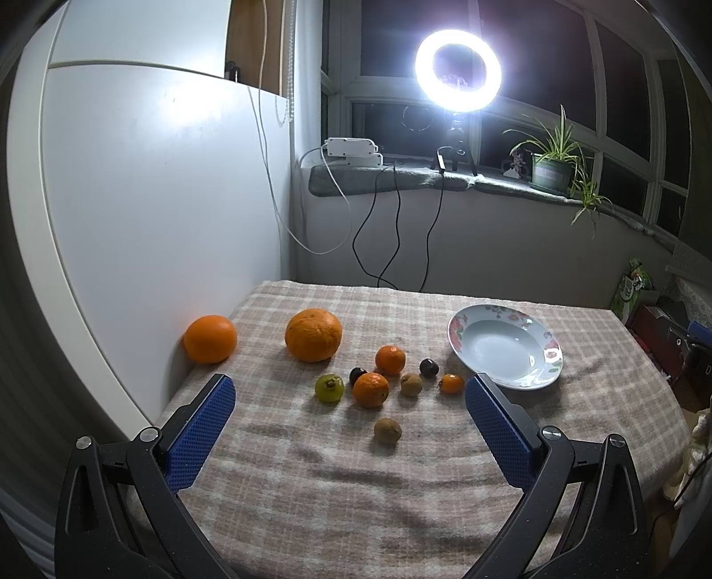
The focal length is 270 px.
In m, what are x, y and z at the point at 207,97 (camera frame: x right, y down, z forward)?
(-0.209, -0.290, 0.279)

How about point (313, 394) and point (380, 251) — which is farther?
point (380, 251)

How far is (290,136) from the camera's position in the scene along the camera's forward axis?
619 mm

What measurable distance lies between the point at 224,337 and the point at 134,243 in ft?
0.545

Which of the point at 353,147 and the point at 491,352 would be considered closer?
the point at 491,352

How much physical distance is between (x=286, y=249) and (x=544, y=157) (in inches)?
32.04

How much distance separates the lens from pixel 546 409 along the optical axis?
0.252m

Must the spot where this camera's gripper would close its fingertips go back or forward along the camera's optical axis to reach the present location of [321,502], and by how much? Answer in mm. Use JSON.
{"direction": "forward", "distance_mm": 55}

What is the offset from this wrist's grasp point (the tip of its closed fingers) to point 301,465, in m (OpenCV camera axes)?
(-0.046, 0.123, 0.087)

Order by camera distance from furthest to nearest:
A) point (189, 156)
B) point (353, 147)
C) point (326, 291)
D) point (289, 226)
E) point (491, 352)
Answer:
point (289, 226) > point (353, 147) > point (326, 291) > point (491, 352) > point (189, 156)

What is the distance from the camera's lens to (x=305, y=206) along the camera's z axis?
71.7 centimetres

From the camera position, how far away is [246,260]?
1.636ft

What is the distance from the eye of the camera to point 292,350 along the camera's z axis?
1.086 ft

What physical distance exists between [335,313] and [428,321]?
14.9cm

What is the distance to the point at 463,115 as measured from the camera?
1.111m

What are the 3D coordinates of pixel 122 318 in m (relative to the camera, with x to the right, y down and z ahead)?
(-0.240, 0.023, 0.213)

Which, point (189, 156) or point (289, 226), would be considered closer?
point (189, 156)

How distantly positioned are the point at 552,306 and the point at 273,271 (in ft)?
2.091

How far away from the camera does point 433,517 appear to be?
168 millimetres

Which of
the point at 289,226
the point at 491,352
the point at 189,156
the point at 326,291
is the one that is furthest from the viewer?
the point at 289,226

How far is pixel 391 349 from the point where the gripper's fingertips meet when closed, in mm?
200

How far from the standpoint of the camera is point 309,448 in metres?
0.235

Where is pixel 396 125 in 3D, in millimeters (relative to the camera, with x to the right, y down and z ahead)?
(241, -903, 1233)

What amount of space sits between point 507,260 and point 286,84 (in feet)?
2.566

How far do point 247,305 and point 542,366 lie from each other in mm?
473

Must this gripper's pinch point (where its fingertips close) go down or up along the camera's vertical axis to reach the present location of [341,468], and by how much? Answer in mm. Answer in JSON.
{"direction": "down", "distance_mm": 122}

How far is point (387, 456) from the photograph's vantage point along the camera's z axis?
0.228m
